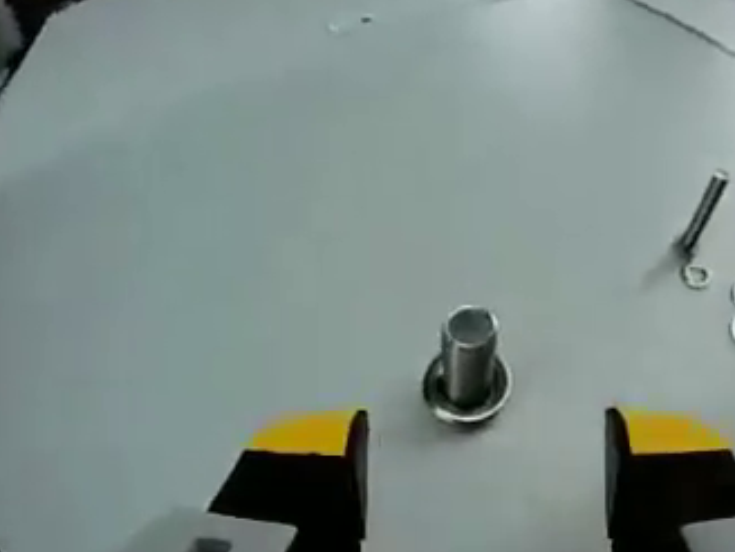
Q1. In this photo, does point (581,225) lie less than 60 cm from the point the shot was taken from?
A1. yes

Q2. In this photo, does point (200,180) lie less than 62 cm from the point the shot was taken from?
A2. yes

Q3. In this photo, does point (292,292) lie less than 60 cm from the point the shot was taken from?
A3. yes

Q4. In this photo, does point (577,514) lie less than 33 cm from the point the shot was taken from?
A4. yes

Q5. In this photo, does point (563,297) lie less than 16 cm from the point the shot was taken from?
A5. no

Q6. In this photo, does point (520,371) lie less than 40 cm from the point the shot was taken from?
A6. yes

